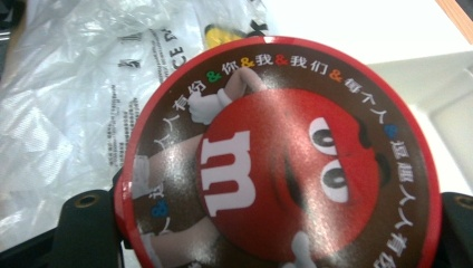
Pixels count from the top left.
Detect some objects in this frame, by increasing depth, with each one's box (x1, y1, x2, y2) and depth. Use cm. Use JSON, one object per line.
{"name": "clear plastic bag", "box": [0, 0, 267, 251], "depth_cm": 20.4}
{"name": "white plastic tray", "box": [370, 52, 473, 195], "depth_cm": 22.4}

